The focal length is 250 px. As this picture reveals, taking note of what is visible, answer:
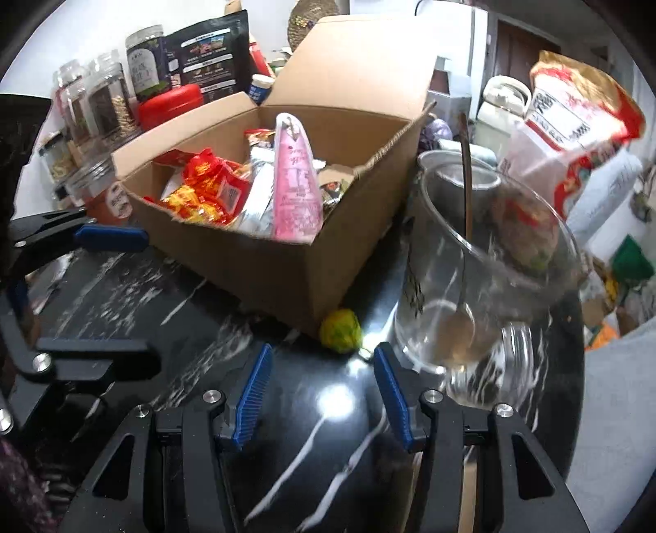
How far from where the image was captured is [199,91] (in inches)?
9.95

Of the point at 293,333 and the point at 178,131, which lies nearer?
the point at 293,333

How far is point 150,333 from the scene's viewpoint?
0.176 m

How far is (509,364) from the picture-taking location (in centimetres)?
14.7

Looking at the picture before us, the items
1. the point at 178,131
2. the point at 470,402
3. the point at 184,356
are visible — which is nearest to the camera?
the point at 470,402

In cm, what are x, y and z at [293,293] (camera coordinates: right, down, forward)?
(-1.6, 0.7, 13.8)

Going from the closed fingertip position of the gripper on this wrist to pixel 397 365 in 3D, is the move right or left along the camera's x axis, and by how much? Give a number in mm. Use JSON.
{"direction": "right", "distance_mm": 29}

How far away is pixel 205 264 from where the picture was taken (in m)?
0.175

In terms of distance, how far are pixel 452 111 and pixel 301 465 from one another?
58.2 cm

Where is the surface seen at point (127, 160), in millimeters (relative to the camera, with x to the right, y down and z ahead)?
(-208, -127, 187)

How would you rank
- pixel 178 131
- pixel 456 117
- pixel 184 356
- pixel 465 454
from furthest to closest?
pixel 456 117, pixel 178 131, pixel 184 356, pixel 465 454

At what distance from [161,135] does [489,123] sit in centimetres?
51.7

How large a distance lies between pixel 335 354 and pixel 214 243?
0.104 metres

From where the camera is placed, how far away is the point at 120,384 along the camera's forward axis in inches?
5.67

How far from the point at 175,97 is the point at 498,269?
0.382 m

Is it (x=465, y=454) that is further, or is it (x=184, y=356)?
(x=184, y=356)

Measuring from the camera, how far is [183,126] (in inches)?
9.04

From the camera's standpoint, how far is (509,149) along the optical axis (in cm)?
19.1

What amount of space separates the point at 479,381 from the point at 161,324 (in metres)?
0.253

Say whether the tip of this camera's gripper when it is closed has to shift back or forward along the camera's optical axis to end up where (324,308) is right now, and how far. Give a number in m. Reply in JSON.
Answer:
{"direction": "forward", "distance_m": 0.029}

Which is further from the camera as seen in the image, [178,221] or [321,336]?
[321,336]

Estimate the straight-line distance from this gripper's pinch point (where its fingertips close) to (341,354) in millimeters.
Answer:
40

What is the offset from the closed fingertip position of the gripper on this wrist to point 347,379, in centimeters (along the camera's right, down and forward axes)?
(1.5, 2.8, 2.4)

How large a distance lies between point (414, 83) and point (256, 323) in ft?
1.048

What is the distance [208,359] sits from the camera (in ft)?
0.536

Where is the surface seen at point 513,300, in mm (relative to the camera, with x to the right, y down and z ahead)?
(67, 7, 70)

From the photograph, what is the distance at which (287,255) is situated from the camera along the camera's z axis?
0.114m
